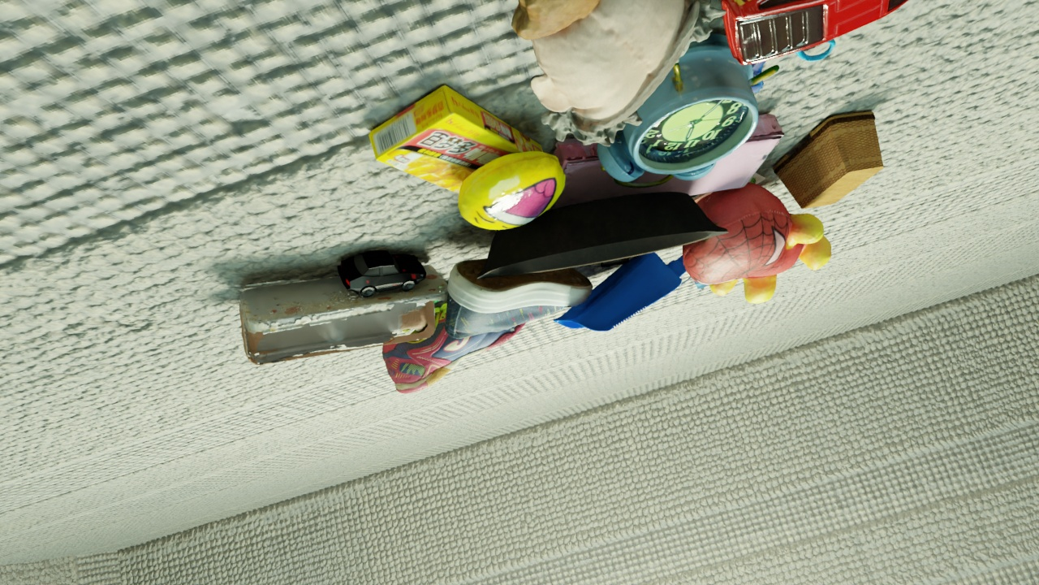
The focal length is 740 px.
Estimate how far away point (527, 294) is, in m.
0.83
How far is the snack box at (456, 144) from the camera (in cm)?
60.5
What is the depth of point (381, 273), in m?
0.77
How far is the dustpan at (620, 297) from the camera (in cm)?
99.7
